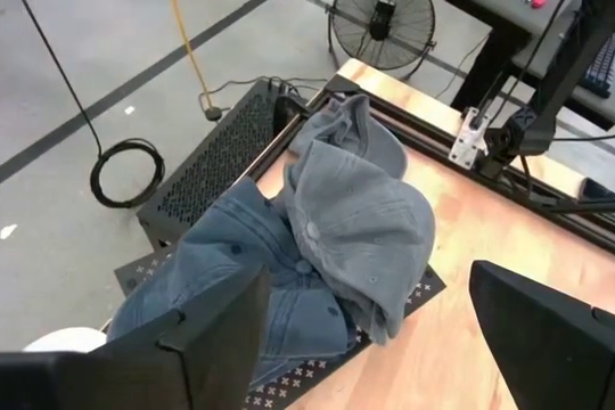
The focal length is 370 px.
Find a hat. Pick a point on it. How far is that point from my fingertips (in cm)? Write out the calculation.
Where the fingertips would meet: at (368, 273), depth ≈ 11.0 cm
Hat: at (360, 215), depth ≈ 35.5 cm
Forward = object depth - fingertip depth = 35.5 - 11.0 = 24.5 cm
Right of the fingertips ≈ 1.5 cm
Down from the fingertips ≈ -1.2 cm
Distance = √(forward² + right² + down²) = √(24.5² + 1.5² + (-1.2)²) = 24.6 cm
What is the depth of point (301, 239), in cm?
34.2
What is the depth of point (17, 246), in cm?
133.3
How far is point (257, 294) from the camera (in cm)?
9.3
